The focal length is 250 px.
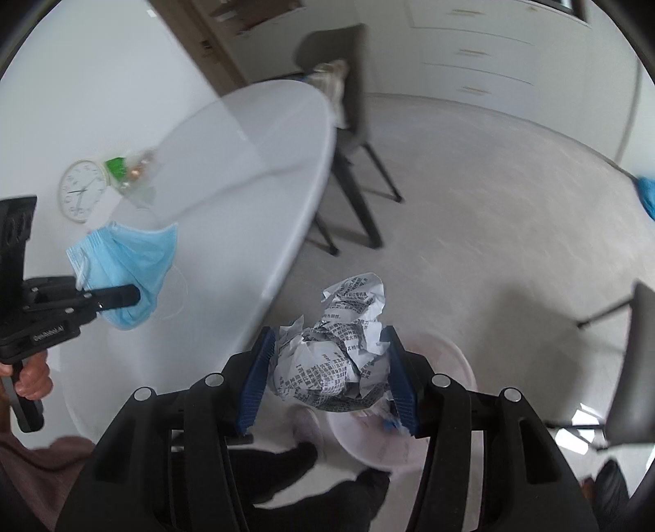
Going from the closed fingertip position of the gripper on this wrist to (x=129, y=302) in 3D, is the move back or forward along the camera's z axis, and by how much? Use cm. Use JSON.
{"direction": "forward", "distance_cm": 2.9}

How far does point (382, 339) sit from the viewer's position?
0.11m

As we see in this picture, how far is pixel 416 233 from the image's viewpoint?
108.7cm

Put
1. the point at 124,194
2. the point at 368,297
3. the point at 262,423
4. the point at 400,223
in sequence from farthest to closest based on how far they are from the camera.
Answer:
the point at 400,223 > the point at 262,423 > the point at 124,194 > the point at 368,297

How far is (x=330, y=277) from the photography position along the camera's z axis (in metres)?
1.14

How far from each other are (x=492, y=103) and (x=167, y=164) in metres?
1.94

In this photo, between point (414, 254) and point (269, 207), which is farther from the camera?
point (414, 254)

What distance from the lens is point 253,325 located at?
262 millimetres

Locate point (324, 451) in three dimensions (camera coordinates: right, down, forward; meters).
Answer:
(-0.012, 0.708, 0.800)

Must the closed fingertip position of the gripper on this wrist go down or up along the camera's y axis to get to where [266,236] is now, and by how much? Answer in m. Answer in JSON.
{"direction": "up", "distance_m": 0.077}

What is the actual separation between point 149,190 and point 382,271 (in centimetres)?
93.8

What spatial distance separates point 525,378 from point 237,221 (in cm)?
103.3

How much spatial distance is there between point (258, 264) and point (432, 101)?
1973 mm

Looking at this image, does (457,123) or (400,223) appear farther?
(457,123)

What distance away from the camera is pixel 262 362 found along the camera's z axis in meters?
0.10

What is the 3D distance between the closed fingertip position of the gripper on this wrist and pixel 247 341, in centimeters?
16.2

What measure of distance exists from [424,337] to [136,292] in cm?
42.8

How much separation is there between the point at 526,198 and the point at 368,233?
866mm

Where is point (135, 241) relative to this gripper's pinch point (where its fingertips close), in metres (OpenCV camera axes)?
(-0.165, -0.060, 0.041)

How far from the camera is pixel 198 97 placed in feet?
2.92

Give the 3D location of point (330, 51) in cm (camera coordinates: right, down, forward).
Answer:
(1.2, -82.5, 69.4)

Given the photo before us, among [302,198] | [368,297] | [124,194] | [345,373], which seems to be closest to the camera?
[345,373]

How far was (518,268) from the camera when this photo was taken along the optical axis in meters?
0.84

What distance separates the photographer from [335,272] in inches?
45.08

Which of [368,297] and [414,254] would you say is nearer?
[368,297]

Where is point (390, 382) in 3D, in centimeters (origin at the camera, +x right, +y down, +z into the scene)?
(2.7, 4.8, 9.8)

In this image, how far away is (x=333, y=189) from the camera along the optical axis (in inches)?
54.68
